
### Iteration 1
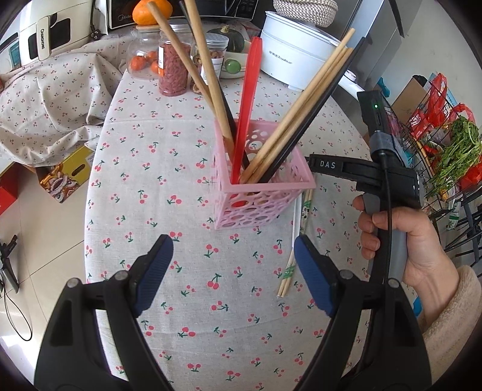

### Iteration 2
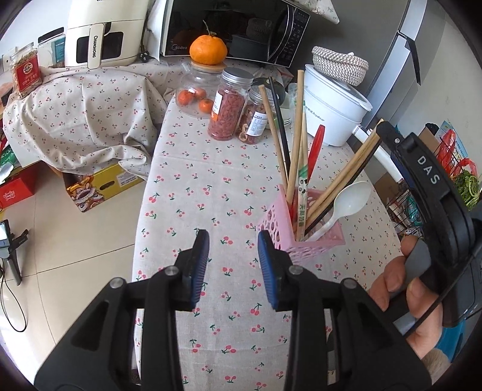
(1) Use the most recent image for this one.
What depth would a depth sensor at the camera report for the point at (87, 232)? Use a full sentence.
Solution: The point at (87, 232) lies at roughly 45.7 cm from the camera.
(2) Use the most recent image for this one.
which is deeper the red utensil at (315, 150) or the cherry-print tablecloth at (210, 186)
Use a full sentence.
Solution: When the red utensil at (315, 150) and the cherry-print tablecloth at (210, 186) are compared by camera distance, the farther is the cherry-print tablecloth.
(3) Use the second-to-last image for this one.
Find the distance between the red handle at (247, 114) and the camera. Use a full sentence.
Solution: From where the picture was taken, the red handle at (247, 114) is about 14.4 cm away.
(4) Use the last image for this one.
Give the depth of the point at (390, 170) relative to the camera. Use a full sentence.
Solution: The point at (390, 170) appears at a camera distance of 37.9 cm.
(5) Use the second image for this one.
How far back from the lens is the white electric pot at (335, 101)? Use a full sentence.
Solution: The distance between the camera and the white electric pot at (335, 101) comes out to 37.6 cm.
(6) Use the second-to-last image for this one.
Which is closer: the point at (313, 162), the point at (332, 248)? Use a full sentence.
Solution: Of the point at (313, 162) and the point at (332, 248), the camera is closer to the point at (313, 162).
